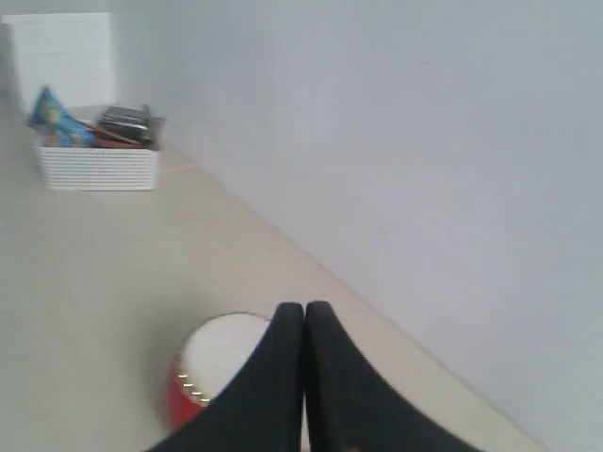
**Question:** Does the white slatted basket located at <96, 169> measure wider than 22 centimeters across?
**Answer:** no

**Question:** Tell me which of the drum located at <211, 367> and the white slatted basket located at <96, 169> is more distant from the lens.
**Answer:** the white slatted basket

